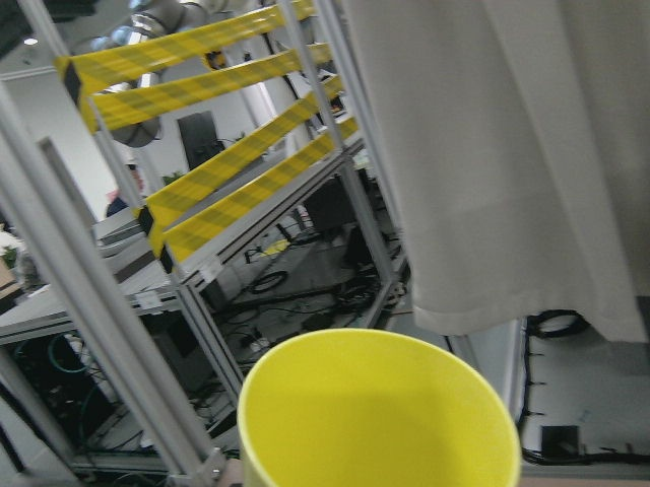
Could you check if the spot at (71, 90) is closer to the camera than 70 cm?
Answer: No.
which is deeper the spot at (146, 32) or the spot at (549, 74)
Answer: The spot at (146, 32).
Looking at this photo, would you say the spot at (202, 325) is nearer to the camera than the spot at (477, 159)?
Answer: No.
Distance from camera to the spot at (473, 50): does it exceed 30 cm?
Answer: Yes.
